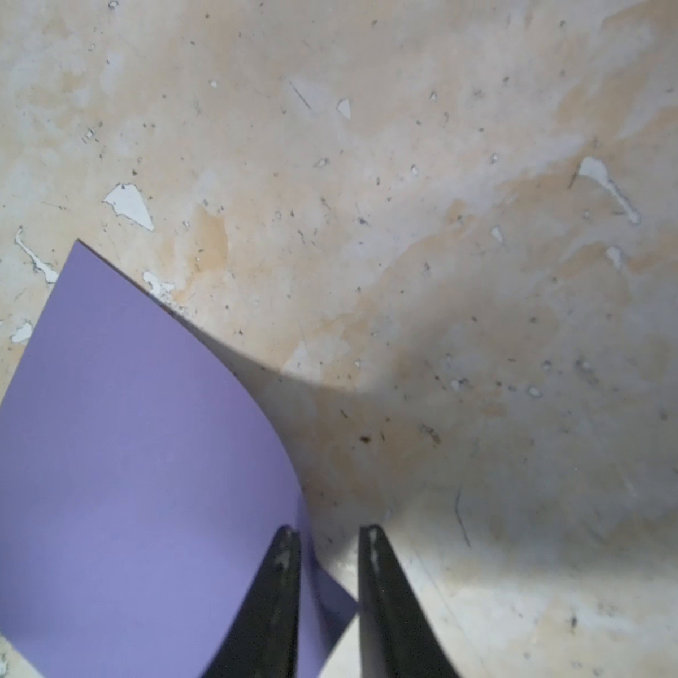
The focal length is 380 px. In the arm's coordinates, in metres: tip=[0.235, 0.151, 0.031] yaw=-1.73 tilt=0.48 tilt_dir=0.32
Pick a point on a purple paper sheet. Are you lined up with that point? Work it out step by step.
Purple paper sheet: pixel (129, 495)
Spot straight below the gripper: (319, 547)
Error right in the image ≈ -0.077 m
Error up in the image ≈ -0.007 m, after correcting for the viewing angle (in raw pixels, the point is above the landing spot)
Image right, in the arm's axes = (cos(yaw), sin(yaw)) = (cos(-1.73), sin(-1.73)) = (-0.159, -0.987)
Image up, in the arm's axes = (-sin(yaw), cos(yaw)) = (0.987, -0.159)
Move = error right * image right + error up * image up = -0.077 * (-0.159, -0.987) + (-0.007) * (0.987, -0.159) = (0.005, 0.077) m
Target = tip + move = (0.235, 0.151) + (0.005, 0.077) = (0.240, 0.228) m
Distance to move = sqrt(0.005^2 + 0.077^2) = 0.077 m
Lined up (within 0.02 m)? 0.077 >= 0.02, so no
